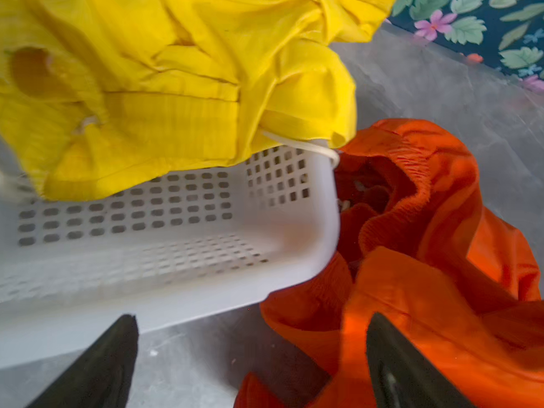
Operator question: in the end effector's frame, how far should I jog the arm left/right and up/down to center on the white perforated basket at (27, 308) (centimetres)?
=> Left by 11.3 cm; down by 3.3 cm.
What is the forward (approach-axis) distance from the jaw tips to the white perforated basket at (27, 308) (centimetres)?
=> 3.6 cm.
